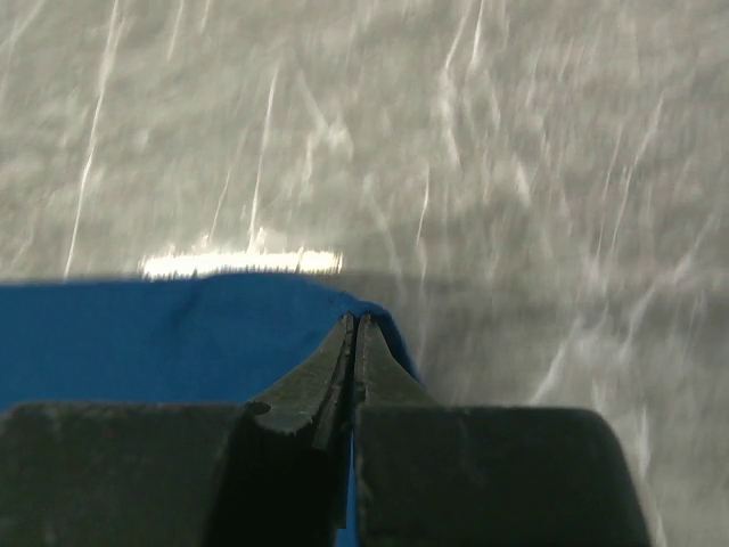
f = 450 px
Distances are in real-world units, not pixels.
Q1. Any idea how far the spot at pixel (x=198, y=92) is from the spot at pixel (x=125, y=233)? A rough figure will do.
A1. Roughly 94 mm

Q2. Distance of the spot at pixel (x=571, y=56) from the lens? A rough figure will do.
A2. Roughly 214 mm

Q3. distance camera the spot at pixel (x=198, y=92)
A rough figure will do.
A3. Roughly 256 mm

